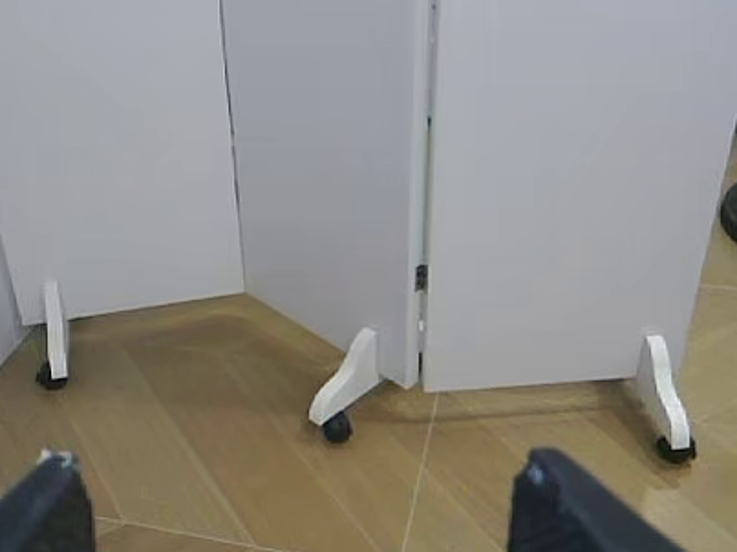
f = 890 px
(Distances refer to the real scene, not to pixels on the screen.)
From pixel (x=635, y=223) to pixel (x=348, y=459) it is 53 cm.
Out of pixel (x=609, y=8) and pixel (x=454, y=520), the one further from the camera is pixel (x=454, y=520).
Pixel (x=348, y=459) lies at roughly 134 cm from the camera.
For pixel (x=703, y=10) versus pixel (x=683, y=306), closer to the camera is pixel (x=703, y=10).
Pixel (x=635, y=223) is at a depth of 125 cm.
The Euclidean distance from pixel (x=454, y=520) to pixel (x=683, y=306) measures 46 cm.
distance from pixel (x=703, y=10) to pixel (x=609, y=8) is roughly 11 cm
